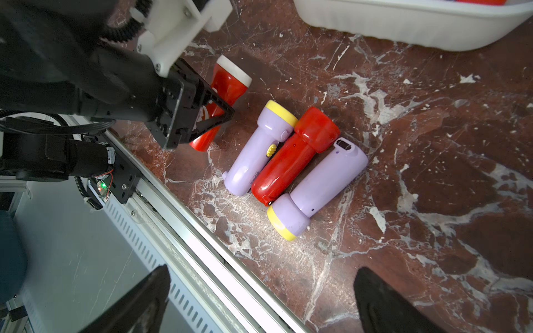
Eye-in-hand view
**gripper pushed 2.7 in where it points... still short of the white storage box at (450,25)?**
Yes.

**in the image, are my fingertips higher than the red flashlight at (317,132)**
No.

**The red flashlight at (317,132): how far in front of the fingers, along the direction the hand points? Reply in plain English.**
About 5.3 in.

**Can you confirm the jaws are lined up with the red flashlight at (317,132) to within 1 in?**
No.

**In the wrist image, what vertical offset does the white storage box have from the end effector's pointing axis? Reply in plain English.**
4.6 in up.

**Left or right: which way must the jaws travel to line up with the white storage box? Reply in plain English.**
It's right for the white storage box.

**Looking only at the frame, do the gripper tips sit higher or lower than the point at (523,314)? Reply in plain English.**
The gripper tips are higher in the frame.

